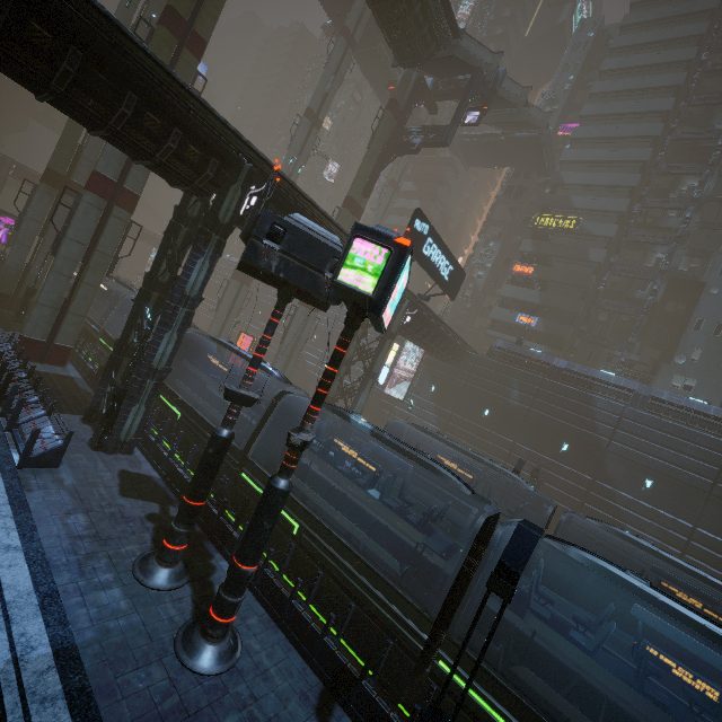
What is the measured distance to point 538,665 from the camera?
930 centimetres

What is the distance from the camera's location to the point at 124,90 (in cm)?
1027

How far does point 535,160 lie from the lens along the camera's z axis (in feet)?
144

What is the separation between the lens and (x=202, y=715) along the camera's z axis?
6.50 m

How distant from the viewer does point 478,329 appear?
157ft

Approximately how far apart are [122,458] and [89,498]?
117 inches

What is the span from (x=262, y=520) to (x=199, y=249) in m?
10.2

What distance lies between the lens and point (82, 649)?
6.71 metres

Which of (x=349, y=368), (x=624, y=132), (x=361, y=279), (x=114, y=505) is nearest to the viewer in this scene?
(x=361, y=279)

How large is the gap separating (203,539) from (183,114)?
13.0 metres

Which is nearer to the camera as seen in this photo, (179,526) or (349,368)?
(179,526)

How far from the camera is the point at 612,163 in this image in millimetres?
41125

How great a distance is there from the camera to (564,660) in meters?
12.3

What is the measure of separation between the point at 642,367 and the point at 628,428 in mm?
15740

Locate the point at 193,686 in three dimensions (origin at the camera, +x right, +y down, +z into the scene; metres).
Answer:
(-3.21, 6.23, 6.91)

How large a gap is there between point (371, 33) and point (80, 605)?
54.5 meters

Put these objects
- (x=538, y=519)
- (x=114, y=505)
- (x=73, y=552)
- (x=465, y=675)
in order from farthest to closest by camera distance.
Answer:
(x=538, y=519)
(x=114, y=505)
(x=73, y=552)
(x=465, y=675)

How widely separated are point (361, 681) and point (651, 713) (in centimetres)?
534

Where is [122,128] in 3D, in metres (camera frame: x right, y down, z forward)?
(-6.96, -6.79, 10.52)

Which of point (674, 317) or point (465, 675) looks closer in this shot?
point (465, 675)

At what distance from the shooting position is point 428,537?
10.6m

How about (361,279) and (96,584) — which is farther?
(96,584)

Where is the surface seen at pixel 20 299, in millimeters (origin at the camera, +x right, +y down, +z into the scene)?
(-23776, -4298, 25234)
